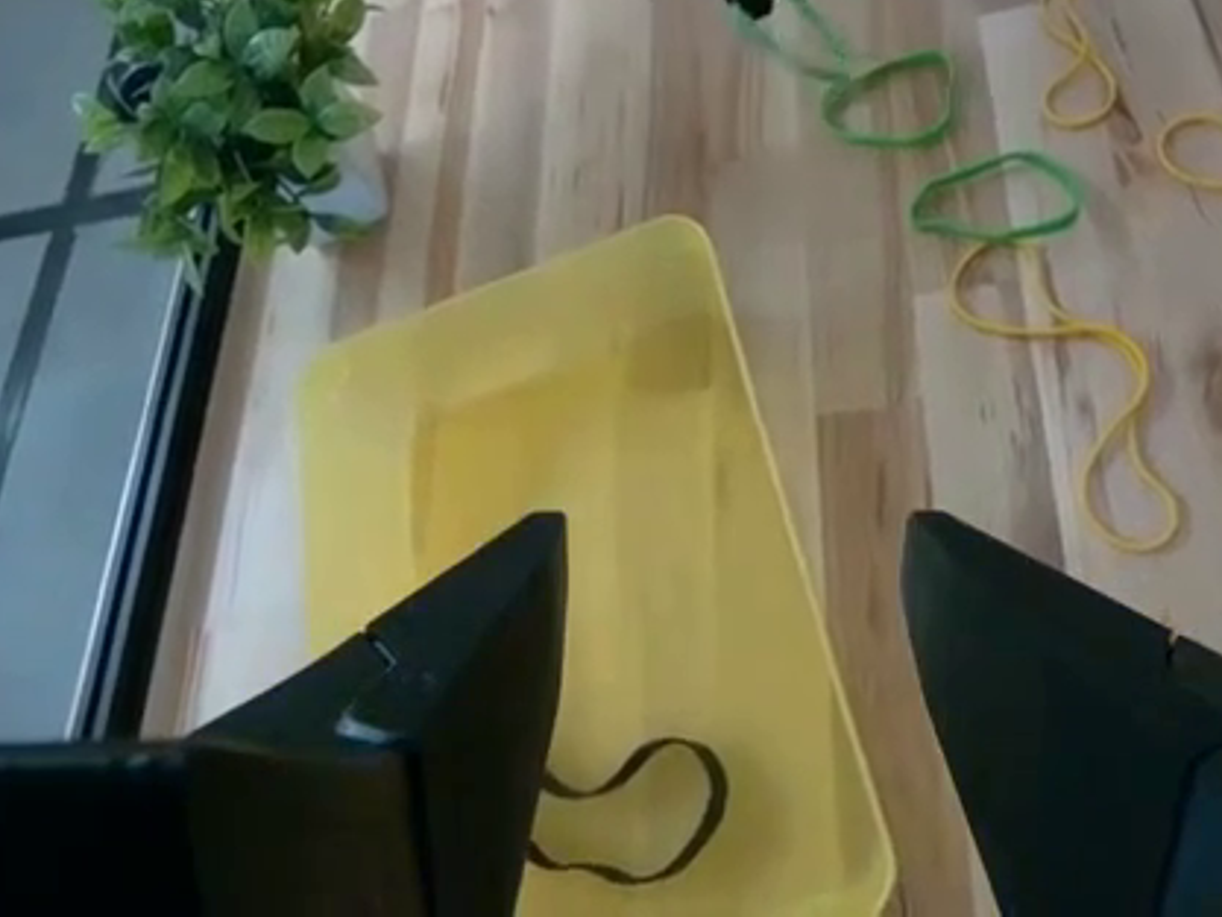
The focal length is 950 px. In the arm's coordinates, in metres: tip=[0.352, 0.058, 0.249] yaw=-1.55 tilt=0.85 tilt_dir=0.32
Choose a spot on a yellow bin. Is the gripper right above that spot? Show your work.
Yellow bin: pixel (555, 394)
Where the gripper would land: (940, 761)
Gap right in the image: about -0.153 m
Gap up in the image: about 0.162 m
Image right, in the arm's axes = (cos(yaw), sin(yaw)) = (cos(-1.55), sin(-1.55)) = (0.021, -1.000)
Image up, in the arm's axes = (-sin(yaw), cos(yaw)) = (1.000, 0.021)
Move = gap right * image right + gap up * image up = -0.153 * (0.021, -1.000) + 0.162 * (1.000, 0.021) = (0.159, 0.156) m
Goal = tip + move = (0.352, 0.058) + (0.159, 0.156) = (0.511, 0.214) m
Length of the move = sqrt(0.159^2 + 0.156^2) = 0.223 m
Lined up (within 0.02 m)? 0.223 >= 0.02, so no
